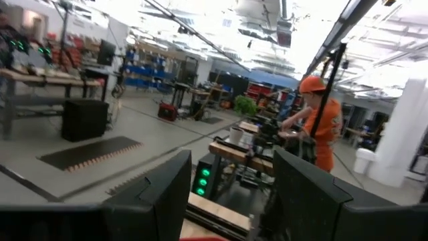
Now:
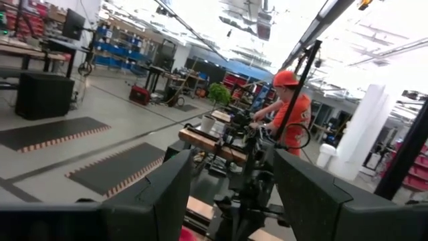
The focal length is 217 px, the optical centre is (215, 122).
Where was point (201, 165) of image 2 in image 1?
[232, 177]
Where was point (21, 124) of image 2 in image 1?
[66, 146]
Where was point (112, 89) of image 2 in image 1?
[142, 108]
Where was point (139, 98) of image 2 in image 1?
[167, 114]
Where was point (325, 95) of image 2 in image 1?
[356, 96]
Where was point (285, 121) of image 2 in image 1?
[315, 128]
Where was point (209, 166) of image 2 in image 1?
[240, 178]
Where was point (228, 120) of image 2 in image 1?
[256, 130]
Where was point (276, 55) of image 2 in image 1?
[299, 60]
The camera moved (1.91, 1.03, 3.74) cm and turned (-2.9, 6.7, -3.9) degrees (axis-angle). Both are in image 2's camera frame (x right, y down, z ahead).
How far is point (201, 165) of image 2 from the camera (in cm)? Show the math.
Same point in image 1: (232, 177)
Lens distortion: small
With the camera's turn undone = (232, 177) rotated by (2.9, -6.7, 3.9) degrees = (203, 166)
Parallax in x = 203 - 201 = 2 px, too small to triangulate
Depth ~ 275.8 cm
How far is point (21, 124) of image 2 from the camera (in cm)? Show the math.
Same point in image 1: (66, 146)
Lens distortion: small
With the camera's turn undone = (66, 146) rotated by (2.9, -6.7, 3.9) degrees = (25, 125)
Parallax in x = 25 - 21 = 4 px, too small to triangulate
Depth ~ 271.0 cm
